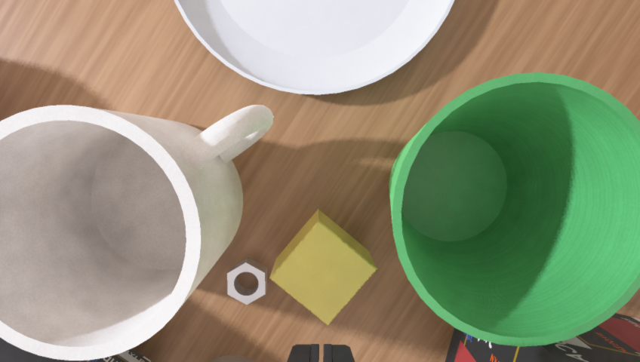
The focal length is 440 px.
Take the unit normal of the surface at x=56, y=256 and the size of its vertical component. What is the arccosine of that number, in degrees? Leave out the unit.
90
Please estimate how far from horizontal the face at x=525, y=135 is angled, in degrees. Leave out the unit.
81
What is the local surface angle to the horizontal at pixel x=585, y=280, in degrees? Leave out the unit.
81
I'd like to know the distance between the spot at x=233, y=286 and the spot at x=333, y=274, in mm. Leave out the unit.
58
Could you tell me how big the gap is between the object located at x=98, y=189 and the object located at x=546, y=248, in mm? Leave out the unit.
53
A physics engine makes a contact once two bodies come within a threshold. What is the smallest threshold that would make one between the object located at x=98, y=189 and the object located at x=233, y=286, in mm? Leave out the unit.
8
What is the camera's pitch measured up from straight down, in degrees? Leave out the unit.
5
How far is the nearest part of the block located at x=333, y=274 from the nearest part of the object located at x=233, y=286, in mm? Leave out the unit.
7
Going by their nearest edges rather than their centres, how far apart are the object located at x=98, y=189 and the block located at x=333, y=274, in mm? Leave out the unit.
25
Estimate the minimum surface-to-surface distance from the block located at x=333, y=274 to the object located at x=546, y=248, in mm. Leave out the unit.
17
